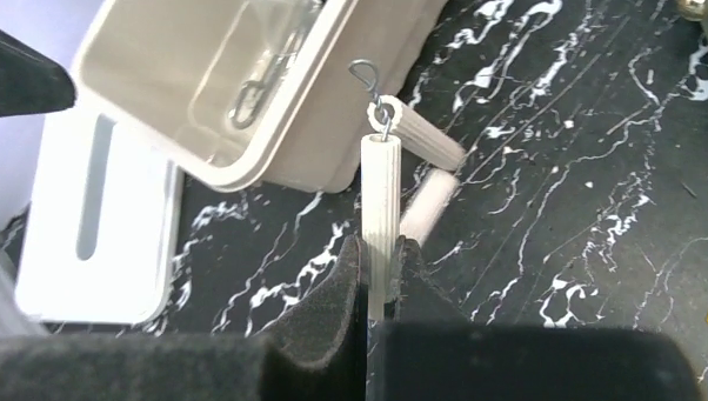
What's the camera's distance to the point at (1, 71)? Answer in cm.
18.3 cm.
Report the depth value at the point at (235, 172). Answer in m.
0.311 m.
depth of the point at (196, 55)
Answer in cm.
47.6 cm.
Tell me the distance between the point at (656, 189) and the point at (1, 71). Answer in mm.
355 mm.
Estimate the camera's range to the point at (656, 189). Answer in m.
0.325 m.
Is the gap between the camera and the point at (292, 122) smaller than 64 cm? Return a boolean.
True
